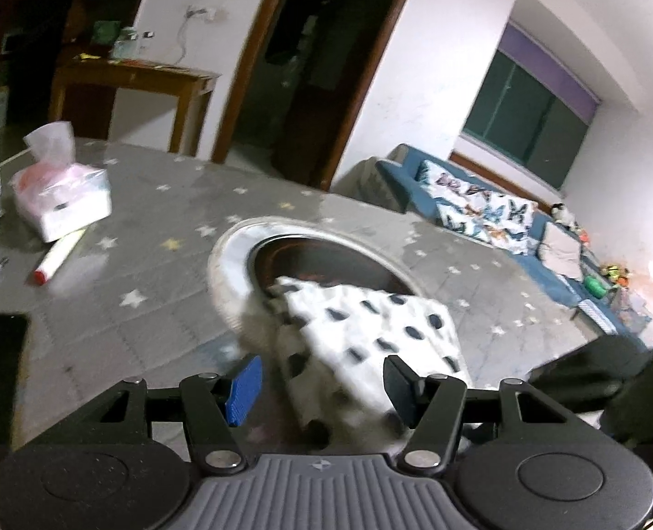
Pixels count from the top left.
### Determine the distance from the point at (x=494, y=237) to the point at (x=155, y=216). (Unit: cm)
About 252 centimetres

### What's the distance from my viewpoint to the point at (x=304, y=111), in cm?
About 261 centimetres

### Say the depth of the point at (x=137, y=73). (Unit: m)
About 1.16 metres

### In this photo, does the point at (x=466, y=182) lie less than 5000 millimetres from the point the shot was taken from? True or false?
True

